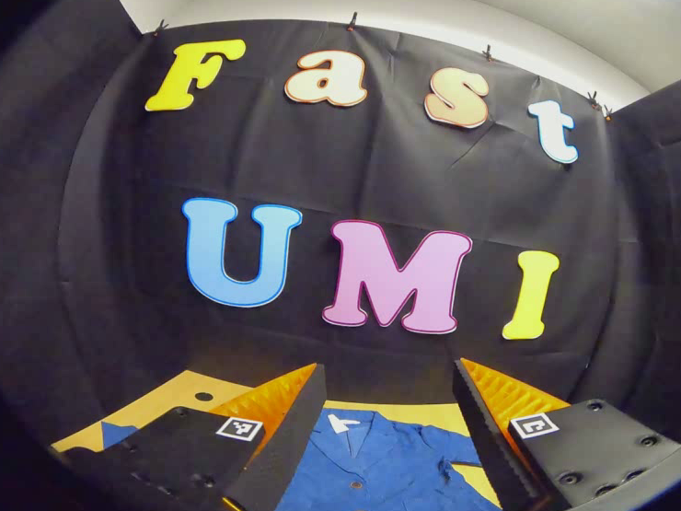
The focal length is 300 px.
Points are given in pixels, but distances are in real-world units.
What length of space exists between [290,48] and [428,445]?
1399 millimetres

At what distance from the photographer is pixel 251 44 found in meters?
0.742

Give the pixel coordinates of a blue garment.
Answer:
(386, 483)

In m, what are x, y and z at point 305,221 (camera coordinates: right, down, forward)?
(-0.092, -0.100, 0.768)

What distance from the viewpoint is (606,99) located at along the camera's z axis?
2.608 feet

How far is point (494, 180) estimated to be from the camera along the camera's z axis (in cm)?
75.4

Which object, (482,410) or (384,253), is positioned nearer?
(482,410)

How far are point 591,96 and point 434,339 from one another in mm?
1417

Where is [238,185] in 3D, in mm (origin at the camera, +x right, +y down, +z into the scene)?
(-286, -212, 760)

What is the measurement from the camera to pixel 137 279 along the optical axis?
78.7 centimetres

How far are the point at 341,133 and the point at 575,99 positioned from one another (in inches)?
40.61

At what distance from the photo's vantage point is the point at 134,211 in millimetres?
761

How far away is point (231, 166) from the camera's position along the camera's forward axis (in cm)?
75.7

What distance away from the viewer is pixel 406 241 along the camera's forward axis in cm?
75.6

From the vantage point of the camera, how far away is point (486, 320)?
0.775 m

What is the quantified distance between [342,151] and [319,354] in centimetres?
65.5

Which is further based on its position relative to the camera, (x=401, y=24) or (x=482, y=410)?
(x=401, y=24)
